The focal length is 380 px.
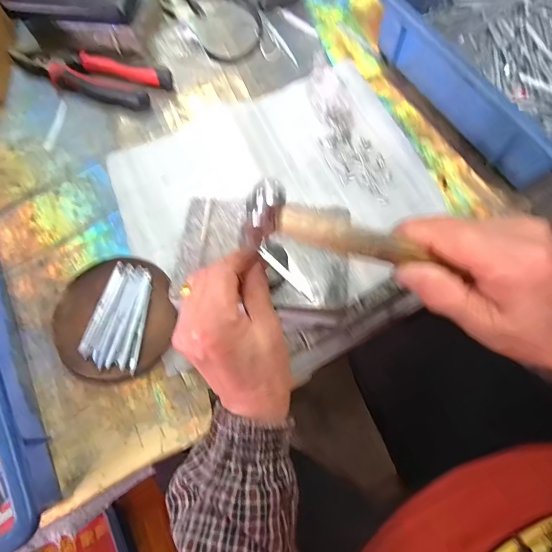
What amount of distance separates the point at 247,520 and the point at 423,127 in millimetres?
439

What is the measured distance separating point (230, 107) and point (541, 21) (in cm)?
41.2

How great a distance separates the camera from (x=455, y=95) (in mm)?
419

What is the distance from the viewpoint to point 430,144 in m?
0.448

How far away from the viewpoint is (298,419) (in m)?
0.871

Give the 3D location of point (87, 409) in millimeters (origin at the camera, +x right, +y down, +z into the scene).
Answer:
(-173, 122, 346)

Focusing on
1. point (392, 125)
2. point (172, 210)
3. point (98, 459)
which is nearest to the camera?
point (98, 459)

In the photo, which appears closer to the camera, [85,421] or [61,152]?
[85,421]

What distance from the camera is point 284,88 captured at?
0.470 meters

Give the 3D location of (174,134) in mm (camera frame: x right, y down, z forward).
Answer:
(-122, -170, 444)

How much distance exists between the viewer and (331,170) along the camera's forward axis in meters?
0.434

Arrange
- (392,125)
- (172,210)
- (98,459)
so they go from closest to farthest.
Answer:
1. (98,459)
2. (172,210)
3. (392,125)

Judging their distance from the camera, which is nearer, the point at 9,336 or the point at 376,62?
the point at 9,336

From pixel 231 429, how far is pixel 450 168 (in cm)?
37.0

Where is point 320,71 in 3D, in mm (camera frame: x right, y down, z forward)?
(51, -237, 433)

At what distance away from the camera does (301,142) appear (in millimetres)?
442

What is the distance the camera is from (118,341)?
0.348m

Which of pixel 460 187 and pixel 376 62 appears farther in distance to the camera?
pixel 376 62

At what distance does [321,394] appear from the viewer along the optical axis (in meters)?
0.887

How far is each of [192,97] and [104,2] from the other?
0.469 ft

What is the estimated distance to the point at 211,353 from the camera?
0.229 meters

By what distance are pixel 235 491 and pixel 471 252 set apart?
7.39 inches

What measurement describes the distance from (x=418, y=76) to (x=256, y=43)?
21.2cm
